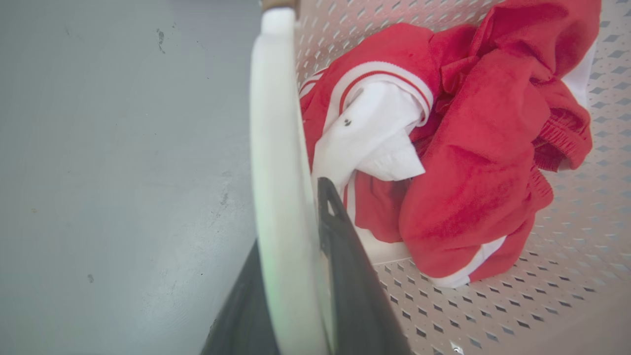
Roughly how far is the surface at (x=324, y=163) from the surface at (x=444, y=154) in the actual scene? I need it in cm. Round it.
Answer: 8 centimetres
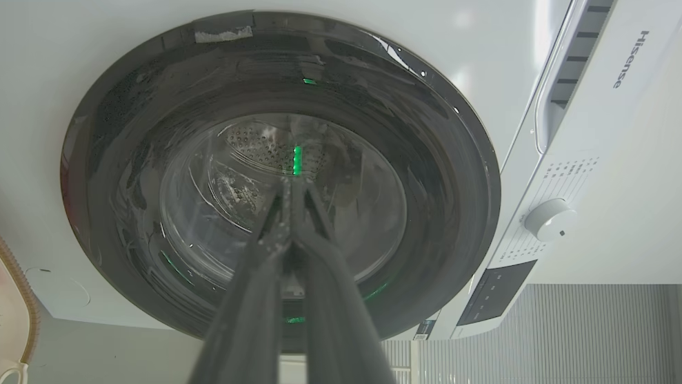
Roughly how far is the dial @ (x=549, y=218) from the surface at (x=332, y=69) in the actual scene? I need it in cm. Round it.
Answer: 37 centimetres
